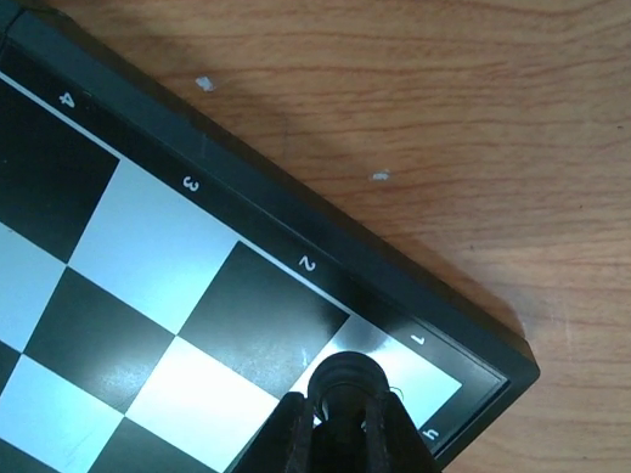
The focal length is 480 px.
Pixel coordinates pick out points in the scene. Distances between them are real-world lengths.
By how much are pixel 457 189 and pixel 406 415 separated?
0.194 ft

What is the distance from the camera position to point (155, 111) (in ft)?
0.344

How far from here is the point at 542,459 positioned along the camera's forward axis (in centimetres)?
13.6

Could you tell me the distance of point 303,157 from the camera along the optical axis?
11.9 cm

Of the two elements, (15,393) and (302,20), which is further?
(15,393)

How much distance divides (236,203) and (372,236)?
0.034m

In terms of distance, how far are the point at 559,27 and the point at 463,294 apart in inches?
2.62

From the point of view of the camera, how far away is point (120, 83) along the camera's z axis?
0.104 metres

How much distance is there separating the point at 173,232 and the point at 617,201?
0.106 metres

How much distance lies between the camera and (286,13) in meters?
0.109

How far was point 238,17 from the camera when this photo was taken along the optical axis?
11.1 centimetres

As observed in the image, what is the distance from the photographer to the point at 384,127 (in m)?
0.114

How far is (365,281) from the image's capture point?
0.109 m

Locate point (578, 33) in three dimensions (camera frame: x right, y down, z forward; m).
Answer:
(0.057, -0.044, 0.102)

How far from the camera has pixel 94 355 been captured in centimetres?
12.6

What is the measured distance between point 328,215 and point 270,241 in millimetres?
15

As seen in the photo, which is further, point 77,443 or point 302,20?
point 77,443

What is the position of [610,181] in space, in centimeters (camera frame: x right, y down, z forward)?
(7.0, -1.3, 11.0)

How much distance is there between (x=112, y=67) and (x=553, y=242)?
4.36 inches

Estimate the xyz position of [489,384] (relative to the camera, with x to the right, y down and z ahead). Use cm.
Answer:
(4.3, 3.6, 11.3)
